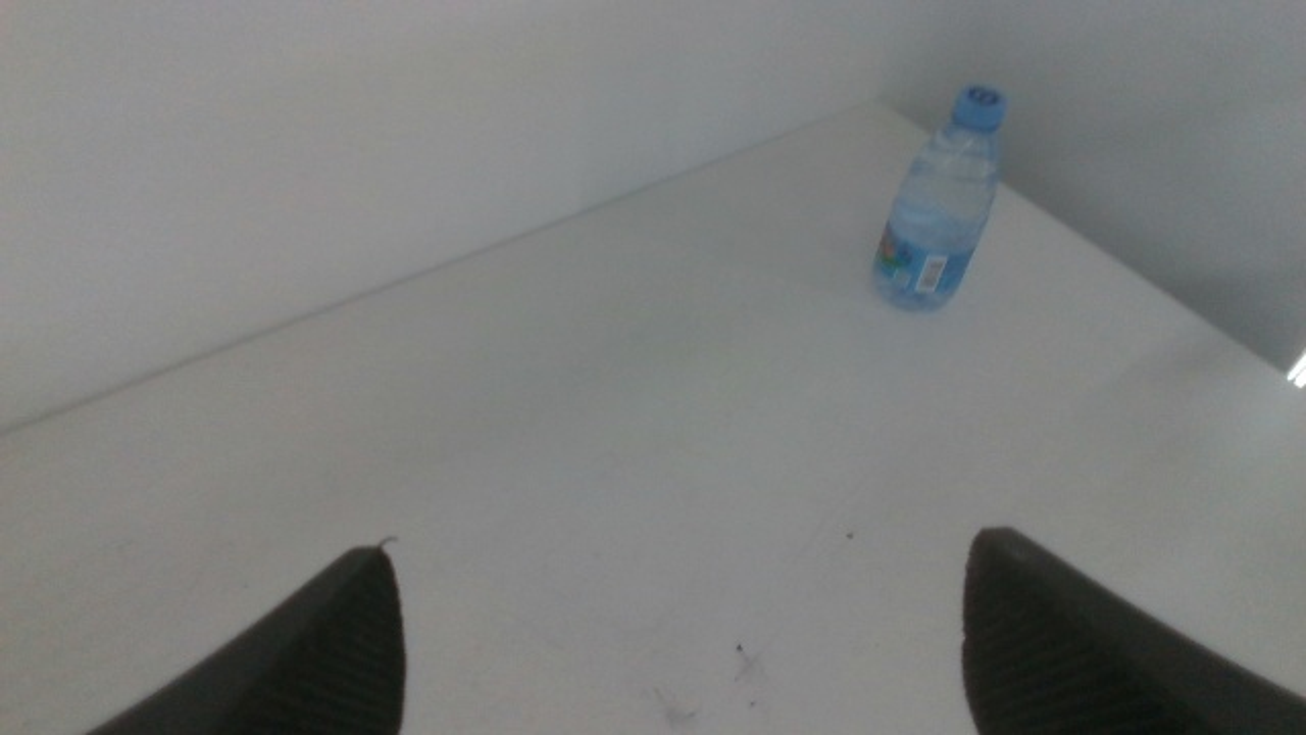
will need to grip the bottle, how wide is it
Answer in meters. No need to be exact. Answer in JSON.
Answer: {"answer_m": 0.06}
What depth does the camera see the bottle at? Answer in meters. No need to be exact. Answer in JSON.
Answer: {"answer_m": 0.61}
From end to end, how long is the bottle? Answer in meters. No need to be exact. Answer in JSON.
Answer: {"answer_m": 0.16}
